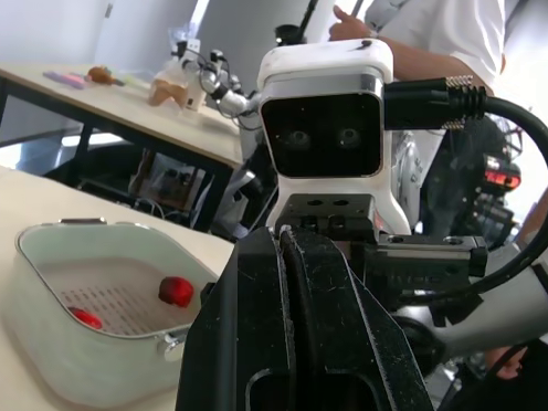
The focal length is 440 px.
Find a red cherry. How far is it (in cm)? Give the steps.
Pixel: (175, 288)
Edge pixels: (161, 286), (193, 295)
Apparent size = sqrt((193 - 161)**2 + (295 - 286)**2) = 33 px
Actual size ~ 3.1 cm
Depth = focal length * actual size / apparent size = 440 * 3.1 / 33 = 41.3 cm
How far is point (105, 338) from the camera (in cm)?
27.6
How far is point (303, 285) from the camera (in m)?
0.07
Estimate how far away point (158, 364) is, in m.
0.32
